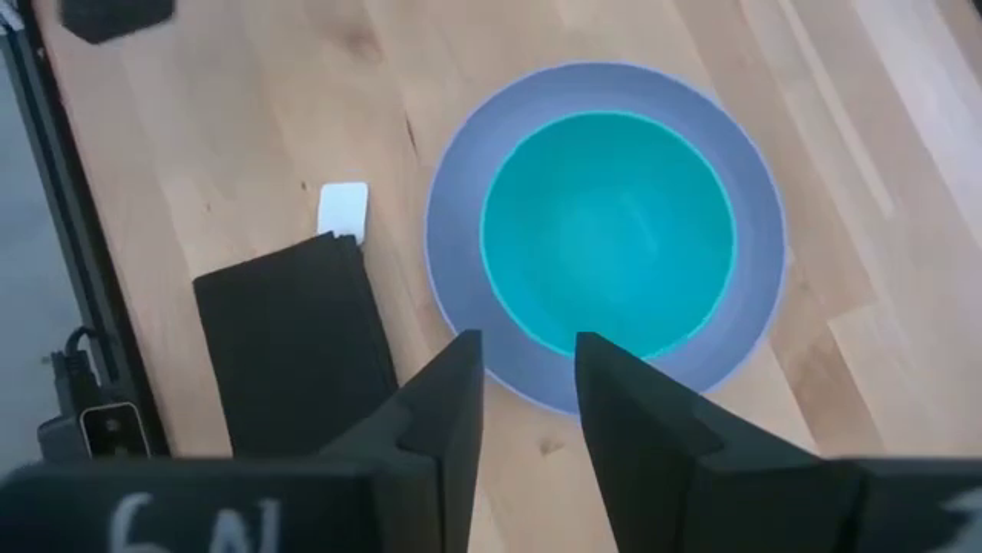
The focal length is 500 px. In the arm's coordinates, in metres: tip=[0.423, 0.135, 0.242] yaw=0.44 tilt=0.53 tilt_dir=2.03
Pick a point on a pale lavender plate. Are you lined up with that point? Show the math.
Pale lavender plate: pixel (571, 89)
Going straight down, the gripper lands at: (509, 365)
Gap right in the image ≈ 0.047 m
Gap up in the image ≈ 0.206 m
Image right, in the arm's axes = (cos(yaw), sin(yaw)) = (cos(0.44), sin(0.44)) = (0.905, 0.426)
Image up, in the arm's axes = (-sin(yaw), cos(yaw)) = (-0.426, 0.905)
Move = gap right * image right + gap up * image up = 0.047 * (0.905, 0.426) + 0.206 * (-0.426, 0.905) = (-0.045, 0.206) m
Target = tip + move = (0.423, 0.135) + (-0.045, 0.206) = (0.378, 0.341) m
Distance to move = sqrt((-0.045)^2 + 0.206^2) = 0.211 m
Lined up (within 0.02 m)? 0.211 >= 0.02, so no
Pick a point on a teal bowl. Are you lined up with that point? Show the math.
Teal bowl: pixel (608, 235)
Going straight down, the gripper lands at: (509, 365)
Gap right in the image ≈ 0.071 m
Gap up in the image ≈ 0.092 m
Image right, in the arm's axes = (cos(yaw), sin(yaw)) = (cos(0.44), sin(0.44)) = (0.905, 0.426)
Image up, in the arm's axes = (-sin(yaw), cos(yaw)) = (-0.426, 0.905)
Move = gap right * image right + gap up * image up = 0.071 * (0.905, 0.426) + 0.092 * (-0.426, 0.905) = (0.025, 0.114) m
Target = tip + move = (0.423, 0.135) + (0.025, 0.114) = (0.448, 0.249) m
Distance to move = sqrt(0.025^2 + 0.114^2) = 0.117 m
Lined up (within 0.02 m)? 0.117 >= 0.02, so no
